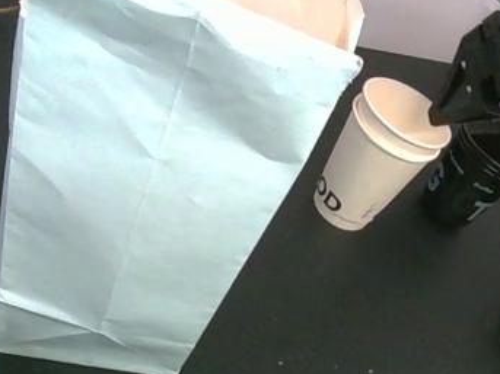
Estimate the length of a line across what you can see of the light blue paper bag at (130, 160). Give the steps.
Physical size ≈ 11.4 cm
Edge pixels: (11, 141), (290, 186)
Size in the image = √((290 − 11)² + (186 − 141)²) = 283 px
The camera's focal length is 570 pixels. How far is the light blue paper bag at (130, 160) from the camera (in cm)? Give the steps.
Distance = focal length × physical size ÷ size in the image = 570 × 11.4 ÷ 283 = 23.0 cm
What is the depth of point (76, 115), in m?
0.217
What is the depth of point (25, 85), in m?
0.209
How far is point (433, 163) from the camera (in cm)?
71.0
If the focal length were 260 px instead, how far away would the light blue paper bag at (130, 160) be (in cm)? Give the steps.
Distance = focal length × physical size ÷ size in the image = 260 × 11.4 ÷ 283 = 10.5 cm
